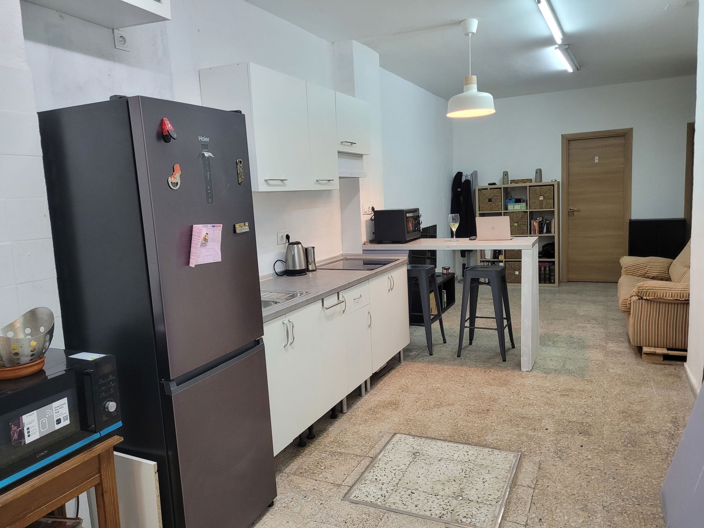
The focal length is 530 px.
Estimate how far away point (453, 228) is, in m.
4.600
